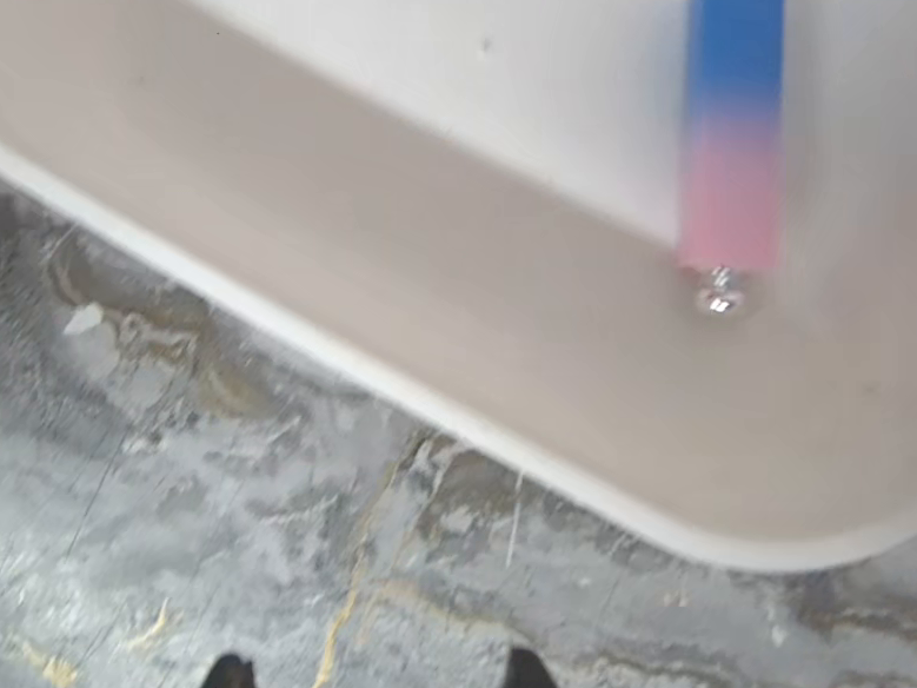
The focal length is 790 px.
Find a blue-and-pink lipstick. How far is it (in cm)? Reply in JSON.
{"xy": [736, 120], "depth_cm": 19.3}
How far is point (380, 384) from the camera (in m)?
0.16
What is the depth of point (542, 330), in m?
0.22
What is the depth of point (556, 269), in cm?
21.7
